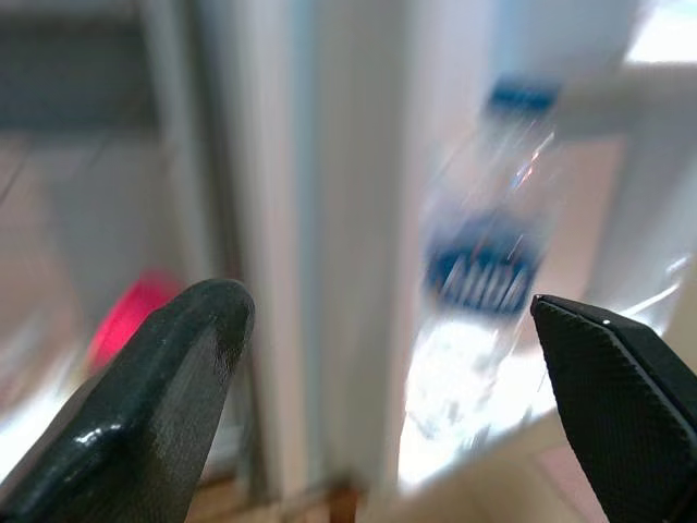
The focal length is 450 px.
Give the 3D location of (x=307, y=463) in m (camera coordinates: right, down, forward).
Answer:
(-0.028, 0.128, 0.278)

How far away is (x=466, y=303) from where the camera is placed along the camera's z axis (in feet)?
0.75

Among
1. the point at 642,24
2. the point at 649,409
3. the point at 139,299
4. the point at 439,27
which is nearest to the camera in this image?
the point at 649,409

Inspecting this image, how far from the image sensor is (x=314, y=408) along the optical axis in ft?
0.85

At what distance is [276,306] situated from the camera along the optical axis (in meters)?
0.23

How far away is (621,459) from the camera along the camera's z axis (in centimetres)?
7.1

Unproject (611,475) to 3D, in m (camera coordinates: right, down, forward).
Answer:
(0.043, 0.036, 0.073)

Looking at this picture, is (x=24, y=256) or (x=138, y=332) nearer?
(x=138, y=332)

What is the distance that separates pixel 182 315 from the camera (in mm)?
73

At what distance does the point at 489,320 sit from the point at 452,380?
4.6 centimetres

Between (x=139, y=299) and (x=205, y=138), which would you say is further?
(x=139, y=299)

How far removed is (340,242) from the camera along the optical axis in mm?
216

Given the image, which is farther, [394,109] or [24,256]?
[24,256]

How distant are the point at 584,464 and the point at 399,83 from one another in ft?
0.44

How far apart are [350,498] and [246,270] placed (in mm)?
186

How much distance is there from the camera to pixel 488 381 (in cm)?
24.8

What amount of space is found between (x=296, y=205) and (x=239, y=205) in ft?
0.16

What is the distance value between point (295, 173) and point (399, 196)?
0.05m

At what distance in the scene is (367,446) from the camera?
264mm

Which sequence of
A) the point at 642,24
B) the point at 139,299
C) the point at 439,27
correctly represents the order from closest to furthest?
the point at 439,27, the point at 642,24, the point at 139,299

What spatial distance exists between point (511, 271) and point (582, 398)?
0.433 feet

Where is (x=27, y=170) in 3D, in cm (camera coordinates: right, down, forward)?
(-27.0, -7.5, 36.5)

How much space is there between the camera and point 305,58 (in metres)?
0.17
